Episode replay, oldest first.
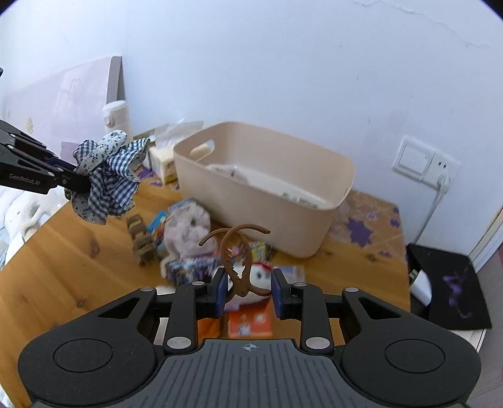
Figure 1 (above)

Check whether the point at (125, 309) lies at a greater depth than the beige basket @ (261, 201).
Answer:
No.
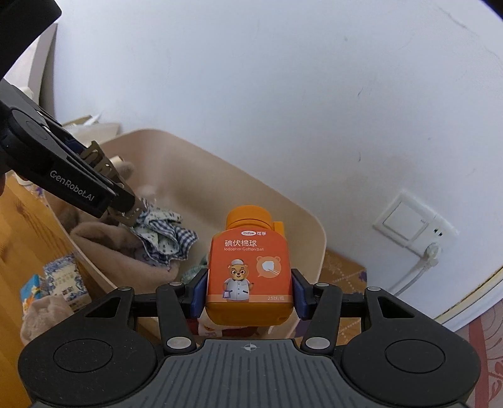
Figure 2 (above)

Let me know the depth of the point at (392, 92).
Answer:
~10.6 inches.
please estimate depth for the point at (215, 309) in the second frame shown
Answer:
~4.2 inches.
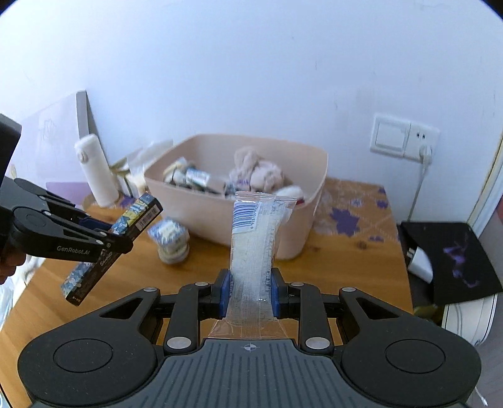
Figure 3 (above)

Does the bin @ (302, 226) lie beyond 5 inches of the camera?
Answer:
Yes.
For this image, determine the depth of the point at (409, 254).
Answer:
~14.9 inches.
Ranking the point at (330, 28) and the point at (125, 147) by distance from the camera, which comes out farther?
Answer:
The point at (125, 147).
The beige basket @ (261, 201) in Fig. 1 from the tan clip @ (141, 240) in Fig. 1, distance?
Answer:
~7.1 inches.
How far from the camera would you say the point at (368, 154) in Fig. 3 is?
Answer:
~18.0 inches.
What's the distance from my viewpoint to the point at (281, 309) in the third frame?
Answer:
~3.7 inches.
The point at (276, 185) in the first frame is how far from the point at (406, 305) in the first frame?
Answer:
~13.9 inches.
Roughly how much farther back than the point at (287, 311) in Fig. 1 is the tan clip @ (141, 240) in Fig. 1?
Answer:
~8.4 inches.
